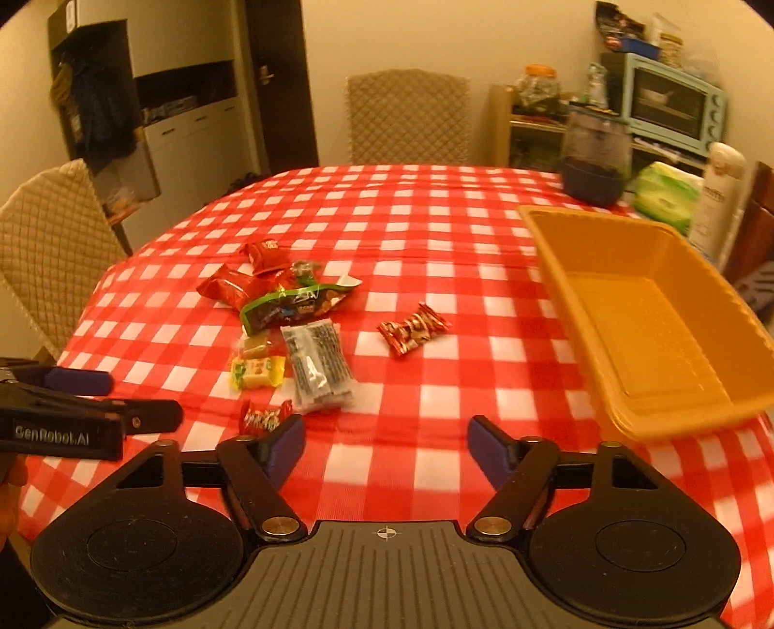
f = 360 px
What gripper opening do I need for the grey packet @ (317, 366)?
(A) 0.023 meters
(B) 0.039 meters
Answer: B
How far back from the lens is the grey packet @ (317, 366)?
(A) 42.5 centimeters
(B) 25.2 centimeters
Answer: B
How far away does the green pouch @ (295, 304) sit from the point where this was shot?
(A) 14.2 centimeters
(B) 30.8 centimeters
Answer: B
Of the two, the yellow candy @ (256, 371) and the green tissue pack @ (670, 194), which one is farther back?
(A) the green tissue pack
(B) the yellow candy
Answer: A
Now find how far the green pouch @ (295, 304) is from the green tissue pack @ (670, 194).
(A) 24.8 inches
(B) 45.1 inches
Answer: A
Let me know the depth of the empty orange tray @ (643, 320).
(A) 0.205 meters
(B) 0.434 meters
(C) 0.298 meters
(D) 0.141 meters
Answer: C
